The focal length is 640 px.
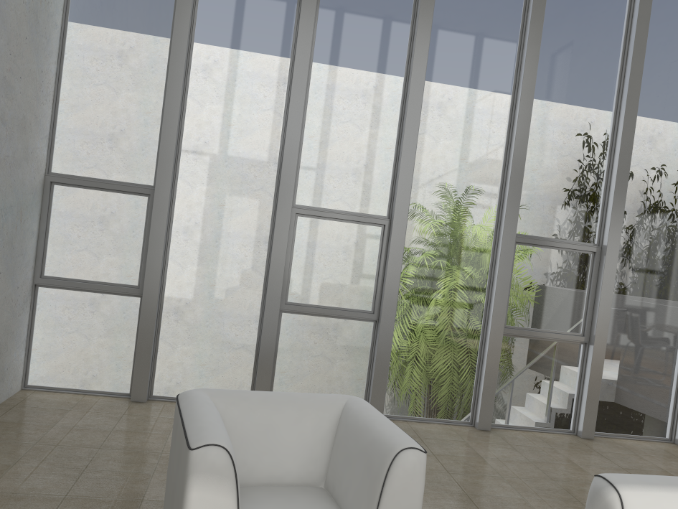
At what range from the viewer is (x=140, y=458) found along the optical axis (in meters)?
3.66

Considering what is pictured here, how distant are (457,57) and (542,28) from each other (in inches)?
28.3

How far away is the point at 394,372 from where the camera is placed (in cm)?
517

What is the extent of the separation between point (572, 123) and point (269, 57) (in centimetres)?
255

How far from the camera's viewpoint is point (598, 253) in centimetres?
534

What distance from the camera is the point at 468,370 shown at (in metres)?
5.25

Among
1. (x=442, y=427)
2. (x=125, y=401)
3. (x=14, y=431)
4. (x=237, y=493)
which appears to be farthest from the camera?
(x=442, y=427)

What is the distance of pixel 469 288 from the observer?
206 inches

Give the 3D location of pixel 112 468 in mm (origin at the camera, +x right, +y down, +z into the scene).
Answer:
(-1233, 1163, 3461)

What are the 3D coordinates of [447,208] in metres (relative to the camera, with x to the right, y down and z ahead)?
(0.88, -0.37, 5.18)

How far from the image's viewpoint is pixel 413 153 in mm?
5009

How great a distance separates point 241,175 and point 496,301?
89.6 inches

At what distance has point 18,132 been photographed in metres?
4.11

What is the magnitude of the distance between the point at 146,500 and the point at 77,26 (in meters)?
3.47

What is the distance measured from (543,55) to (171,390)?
4.03 m

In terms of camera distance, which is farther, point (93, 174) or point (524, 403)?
point (524, 403)

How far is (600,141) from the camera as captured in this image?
5.34 metres

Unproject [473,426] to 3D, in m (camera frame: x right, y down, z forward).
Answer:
(1.12, 1.42, 5.24)

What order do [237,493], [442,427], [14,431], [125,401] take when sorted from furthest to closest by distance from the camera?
[442,427] → [125,401] → [14,431] → [237,493]

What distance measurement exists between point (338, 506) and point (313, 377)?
2.66 metres

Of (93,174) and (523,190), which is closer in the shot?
(93,174)

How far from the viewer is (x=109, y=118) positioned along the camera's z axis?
480 centimetres
